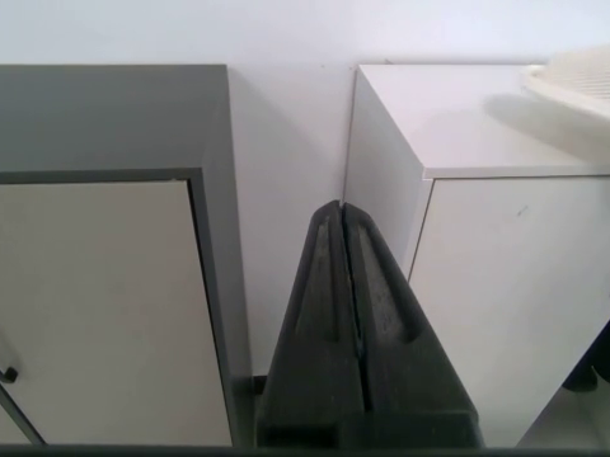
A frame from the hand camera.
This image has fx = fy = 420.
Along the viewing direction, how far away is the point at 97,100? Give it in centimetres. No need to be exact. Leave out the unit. 46
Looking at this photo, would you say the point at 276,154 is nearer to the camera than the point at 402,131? No
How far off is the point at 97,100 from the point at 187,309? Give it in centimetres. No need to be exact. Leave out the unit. 25
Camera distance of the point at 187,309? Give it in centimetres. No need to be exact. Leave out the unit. 45
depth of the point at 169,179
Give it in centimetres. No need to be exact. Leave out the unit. 36
